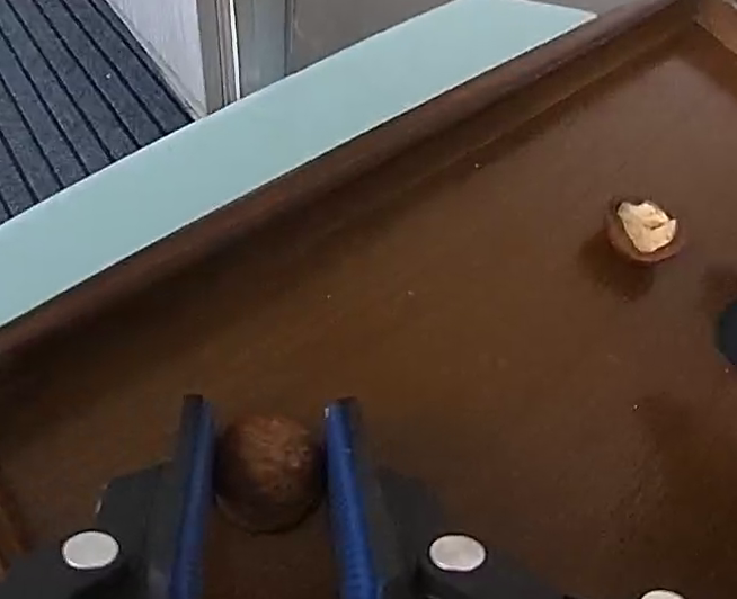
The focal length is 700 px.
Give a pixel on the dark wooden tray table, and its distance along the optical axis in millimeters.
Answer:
(558, 402), 139 millimeters

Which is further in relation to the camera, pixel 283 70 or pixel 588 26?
pixel 283 70

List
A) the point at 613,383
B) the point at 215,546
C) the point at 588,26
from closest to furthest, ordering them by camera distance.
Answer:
the point at 215,546 < the point at 613,383 < the point at 588,26

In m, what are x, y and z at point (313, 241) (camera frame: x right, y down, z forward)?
(-0.012, -0.012, 0.147)

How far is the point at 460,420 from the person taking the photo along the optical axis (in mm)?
135

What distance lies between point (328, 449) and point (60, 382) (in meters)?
0.05

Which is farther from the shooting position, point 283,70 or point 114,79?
point 114,79

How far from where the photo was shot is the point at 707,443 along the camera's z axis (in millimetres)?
138

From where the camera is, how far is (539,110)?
177 mm

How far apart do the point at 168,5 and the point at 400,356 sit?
0.55 meters

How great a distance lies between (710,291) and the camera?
158 mm

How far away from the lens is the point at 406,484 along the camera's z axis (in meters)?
0.10

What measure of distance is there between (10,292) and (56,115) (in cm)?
66.5

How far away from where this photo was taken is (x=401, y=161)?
6.00 inches

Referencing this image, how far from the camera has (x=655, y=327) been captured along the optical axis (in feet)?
0.49

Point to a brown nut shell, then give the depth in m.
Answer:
[267,470], 0.115 m

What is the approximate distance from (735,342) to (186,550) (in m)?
0.11

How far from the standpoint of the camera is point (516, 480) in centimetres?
13.0

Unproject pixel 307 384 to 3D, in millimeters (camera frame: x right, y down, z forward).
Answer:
(-12, 17, 134)
